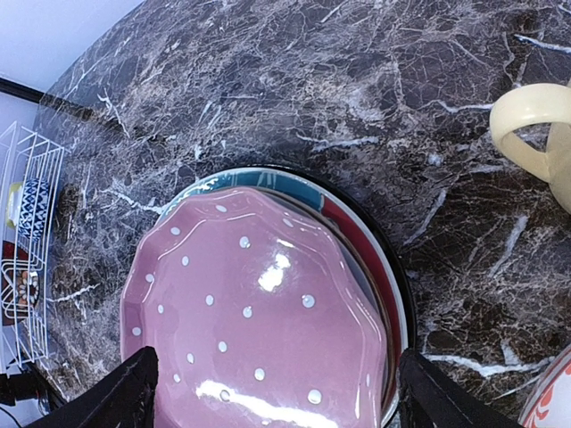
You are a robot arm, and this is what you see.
finger alignment to the pale yellow mug: right 7.7 centimeters / up 8.3 centimeters
end effector tip to the plate near (264, 330) distance: 6.4 centimeters
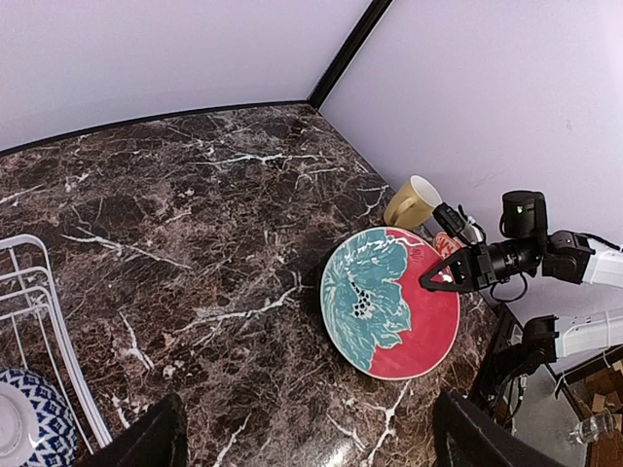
finger alignment to the blue-white bowl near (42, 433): left 19.8 centimeters / down 11.6 centimeters
end effector tip to the plate near (394, 328) distance: 38.4 centimeters
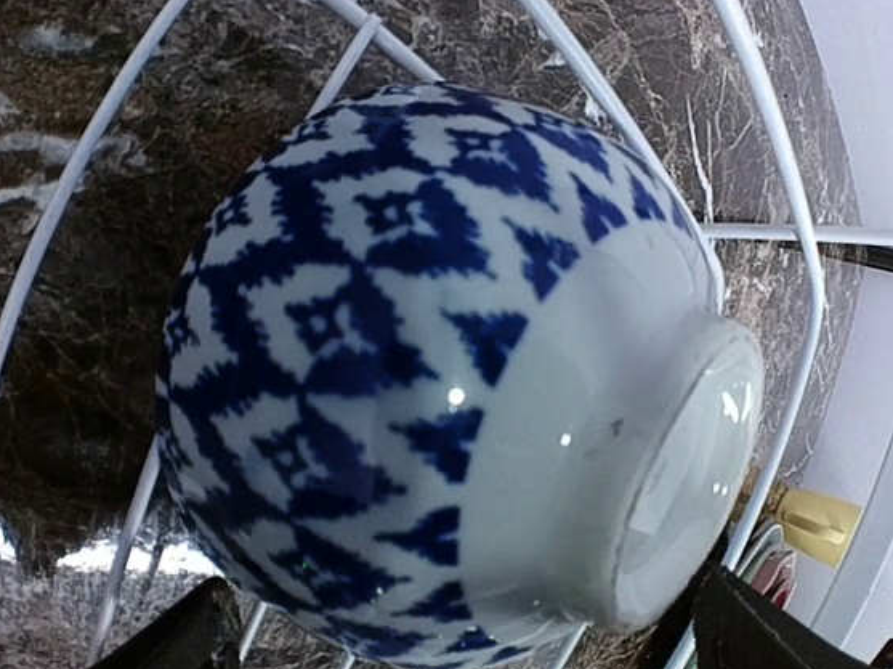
finger alignment to the dish rack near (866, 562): right 9.2 centimeters / down 0.2 centimeters
end effector tip to the blue-white bowl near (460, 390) distance: 5.9 centimeters
